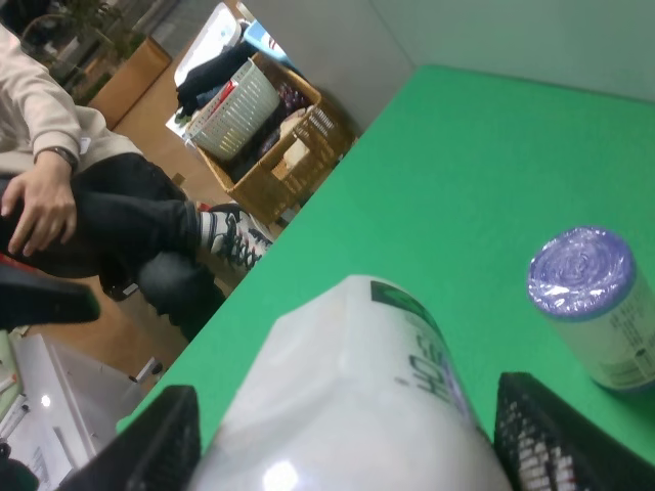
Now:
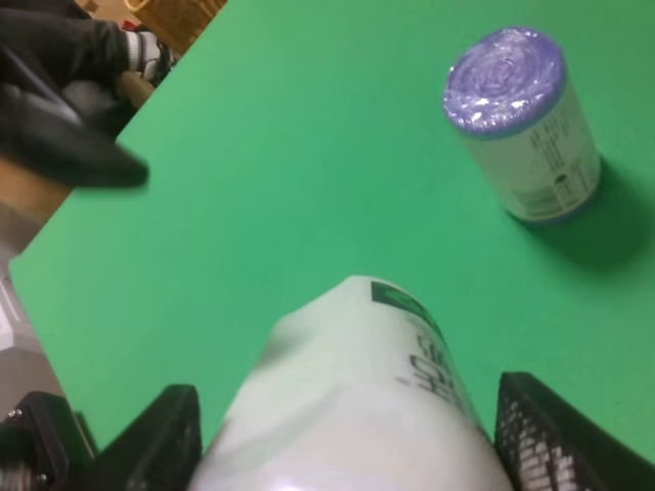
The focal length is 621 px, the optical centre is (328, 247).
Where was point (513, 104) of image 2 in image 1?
[591, 293]
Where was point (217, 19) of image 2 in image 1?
[309, 204]
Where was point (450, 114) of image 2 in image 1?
[536, 299]
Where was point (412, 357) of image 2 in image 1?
moved
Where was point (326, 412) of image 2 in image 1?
moved
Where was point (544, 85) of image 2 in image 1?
[618, 276]
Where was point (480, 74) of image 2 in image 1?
[558, 265]
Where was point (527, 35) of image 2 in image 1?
[597, 233]
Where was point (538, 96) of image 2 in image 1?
[613, 286]
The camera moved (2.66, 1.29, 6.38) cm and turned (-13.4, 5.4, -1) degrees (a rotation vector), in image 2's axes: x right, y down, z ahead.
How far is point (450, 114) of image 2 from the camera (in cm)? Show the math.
In image 1: (536, 299)
Lens distortion: small
With the camera's turn undone = (536, 299) rotated by (13.4, -5.4, 1) degrees = (474, 156)
Disparity in y = 156 - 114 = 42 px
Pixels from centre = 156 - 247 = -91 px
Depth = (focal length × move down - pixels from centre × move ahead) / disparity = (621 × 1.29 - (-91) × 6.38) / 42 = (801.09 - (-580.58)) / 42 = 1381.67 / 42 = 32.9 cm
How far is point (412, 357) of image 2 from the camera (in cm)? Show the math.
In image 1: it moved, so can't triangulate
Depth by eye ≈ 12.9 cm
